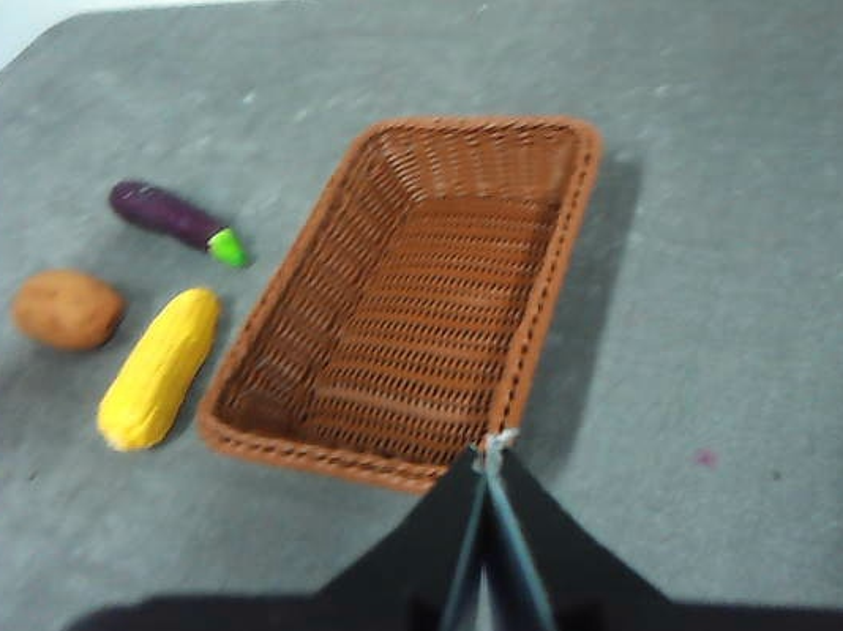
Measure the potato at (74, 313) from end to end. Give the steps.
True size ≈ 7.4 cm
Edge pixels: (21, 287), (112, 332)
Size in the image = √((112 − 21)² + (332 − 287)²) = 102 px
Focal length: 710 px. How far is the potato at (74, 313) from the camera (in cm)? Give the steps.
Depth = focal length × true size / size in the image = 710 × 7.4 / 102 = 51.5 cm
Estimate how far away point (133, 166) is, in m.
0.702
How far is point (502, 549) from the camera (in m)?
0.104
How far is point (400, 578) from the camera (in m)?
0.083
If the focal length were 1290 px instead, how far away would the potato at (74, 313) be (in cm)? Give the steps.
Depth = focal length × true size / size in the image = 1290 × 7.4 / 102 = 93.6 cm
